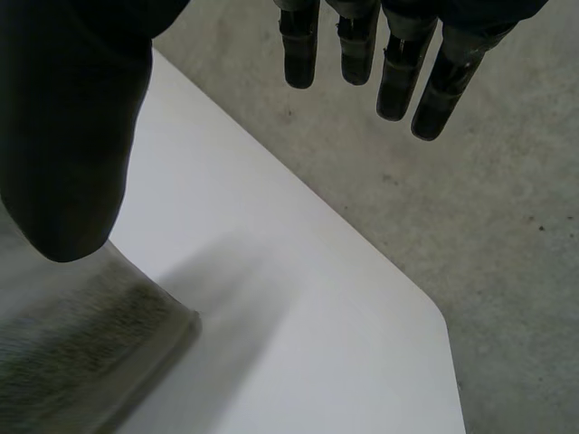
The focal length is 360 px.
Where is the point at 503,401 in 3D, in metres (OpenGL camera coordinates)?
(0.401, -0.348, -0.652)

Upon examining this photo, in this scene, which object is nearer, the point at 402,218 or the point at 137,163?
the point at 137,163

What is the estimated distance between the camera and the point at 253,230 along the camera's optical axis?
0.468 meters

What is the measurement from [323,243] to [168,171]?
0.249 m

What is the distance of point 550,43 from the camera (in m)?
0.490

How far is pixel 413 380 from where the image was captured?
48.2 cm

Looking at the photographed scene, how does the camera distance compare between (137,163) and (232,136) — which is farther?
(232,136)

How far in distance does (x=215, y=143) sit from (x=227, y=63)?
17.8cm

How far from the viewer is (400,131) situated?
1.903ft

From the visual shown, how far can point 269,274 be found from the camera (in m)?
0.428

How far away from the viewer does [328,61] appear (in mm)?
583

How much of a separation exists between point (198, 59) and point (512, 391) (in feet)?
2.735

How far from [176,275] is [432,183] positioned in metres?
0.437

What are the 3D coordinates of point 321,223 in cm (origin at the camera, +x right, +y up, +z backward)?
(5.8, -1.6, -58.6)

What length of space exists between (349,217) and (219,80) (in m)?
0.345

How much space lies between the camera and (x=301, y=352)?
385 millimetres

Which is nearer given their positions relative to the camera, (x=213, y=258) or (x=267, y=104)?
(x=213, y=258)

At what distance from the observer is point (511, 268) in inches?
23.05

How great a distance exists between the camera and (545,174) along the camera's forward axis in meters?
0.533

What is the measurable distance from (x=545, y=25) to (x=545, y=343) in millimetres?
500

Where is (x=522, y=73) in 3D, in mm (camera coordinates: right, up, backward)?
(340, 202, -508)
